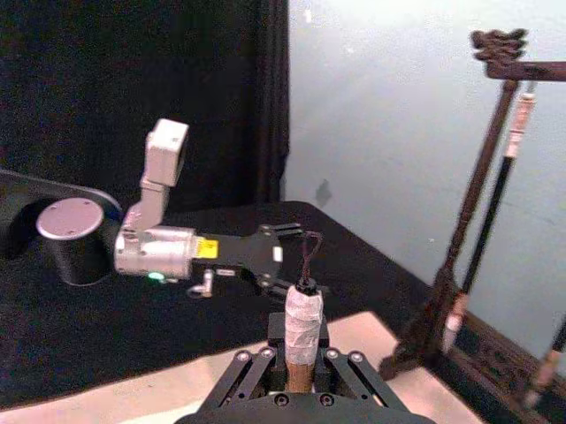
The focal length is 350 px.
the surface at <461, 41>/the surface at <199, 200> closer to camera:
The surface at <461, 41>
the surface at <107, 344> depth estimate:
0.43 meters
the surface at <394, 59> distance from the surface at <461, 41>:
0.13 meters
